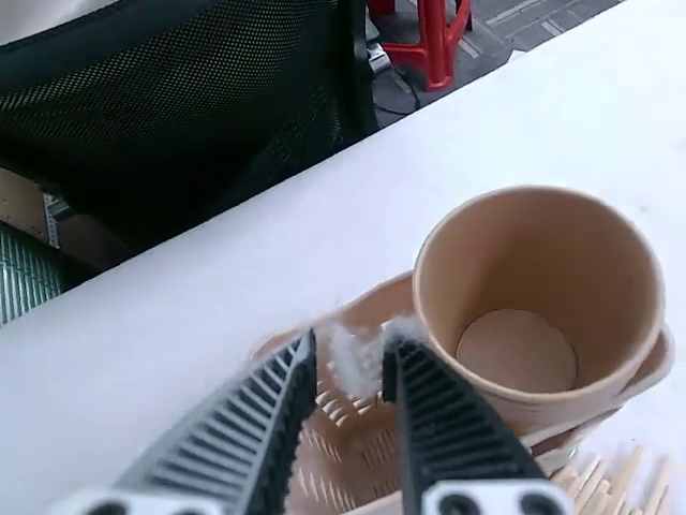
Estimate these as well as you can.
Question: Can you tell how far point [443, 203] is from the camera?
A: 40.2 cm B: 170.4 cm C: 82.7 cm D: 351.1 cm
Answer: A

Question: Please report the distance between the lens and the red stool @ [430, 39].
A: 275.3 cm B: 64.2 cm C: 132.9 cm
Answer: C

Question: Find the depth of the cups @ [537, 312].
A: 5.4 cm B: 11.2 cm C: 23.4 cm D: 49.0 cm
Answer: C

